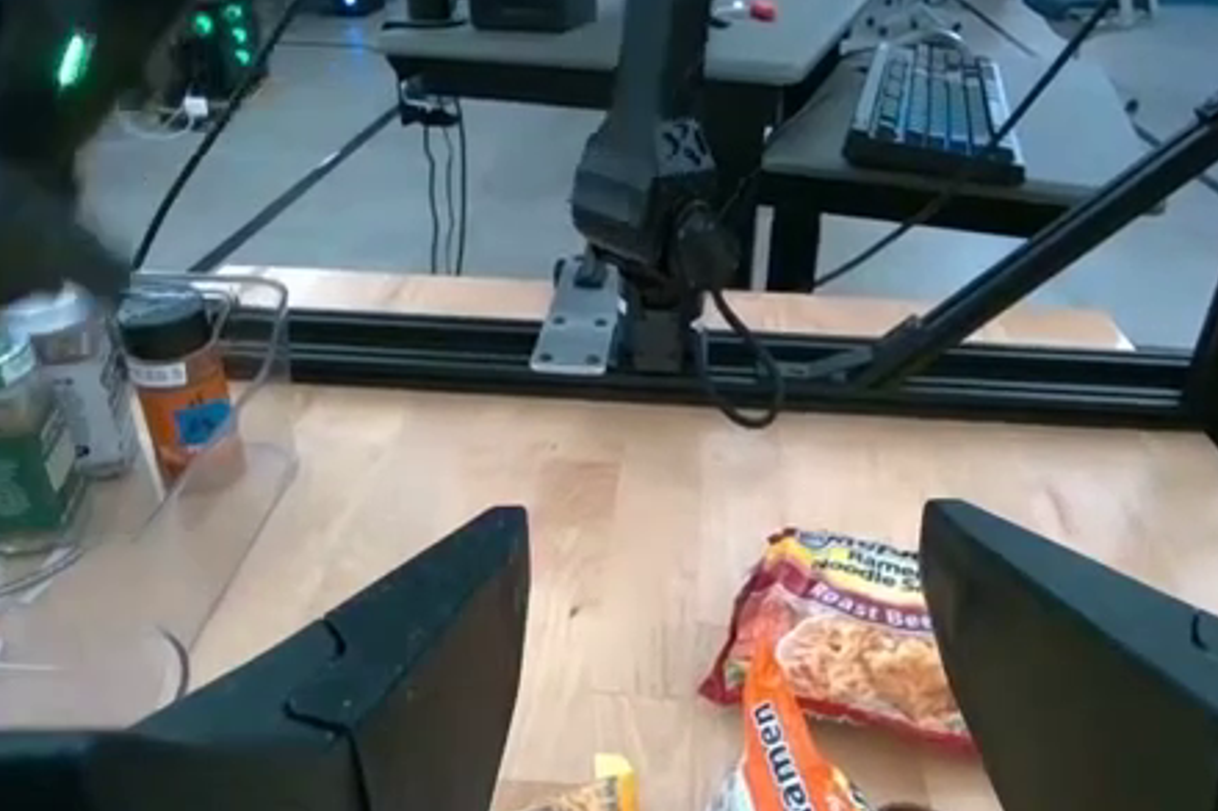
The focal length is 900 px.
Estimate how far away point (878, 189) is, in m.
0.812
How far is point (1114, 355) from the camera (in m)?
0.615
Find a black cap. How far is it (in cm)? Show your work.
Location: (164, 311)
Edge pixels: (117, 327), (208, 321)
Size in the image = √((208 − 117)² + (327 − 321)²) = 91 px
Physical size ≈ 4.4 cm
Depth = focal length × physical size ÷ size in the image = 900 × 4.4 ÷ 91 = 43.5 cm
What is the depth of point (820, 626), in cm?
37.8
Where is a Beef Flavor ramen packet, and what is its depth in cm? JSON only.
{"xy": [834, 588], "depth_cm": 39.4}
